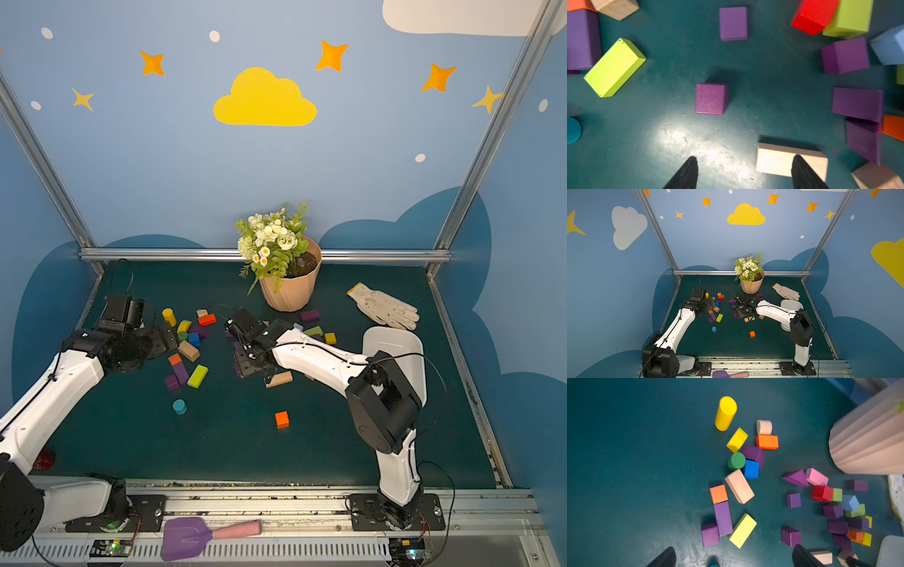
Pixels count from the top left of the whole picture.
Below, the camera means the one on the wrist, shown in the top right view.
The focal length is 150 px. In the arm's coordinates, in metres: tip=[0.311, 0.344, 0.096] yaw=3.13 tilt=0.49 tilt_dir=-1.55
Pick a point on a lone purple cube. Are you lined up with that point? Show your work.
Lone purple cube: at (711, 99)
Spot straight below the gripper: (743, 129)
Offset right in the picture ≈ -0.031 m
Offset up in the picture ≈ 0.036 m
Picture right, in the arm's axes = (cos(yaw), sin(yaw)) = (cos(3.13), sin(3.13)) = (-1.000, 0.012)
Picture up, in the arm's axes = (-sin(yaw), cos(yaw)) = (-0.012, -1.000)
Move = offset right × picture right + offset up × picture up = -0.031 × (-1.000, 0.012) + 0.036 × (-0.012, -1.000) = (0.031, -0.036) m
New position = tip + move = (0.311, 0.344) + (0.031, -0.036) = (0.342, 0.308) m
Length of the move = √(0.031² + (-0.036)²) = 0.048 m
Lined up (within 0.02 m)? 0.048 ≥ 0.02, so no
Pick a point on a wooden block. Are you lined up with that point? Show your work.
Wooden block: at (775, 160)
Spot straight below the gripper: (743, 129)
Offset right in the picture ≈ 0.035 m
Offset up in the picture ≈ -0.028 m
Picture right, in the arm's axes = (cos(yaw), sin(yaw)) = (cos(3.13), sin(3.13)) = (-1.000, 0.012)
Picture up, in the arm's axes = (-sin(yaw), cos(yaw)) = (-0.012, -1.000)
Move = offset right × picture right + offset up × picture up = 0.035 × (-1.000, 0.012) + (-0.028) × (-0.012, -1.000) = (-0.035, 0.028) m
New position = tip + move = (0.311, 0.344) + (-0.035, 0.028) = (0.276, 0.372) m
Length of the move = √((-0.035)² + 0.028²) = 0.045 m
Lined up (within 0.02 m)? 0.045 ≥ 0.02, so no
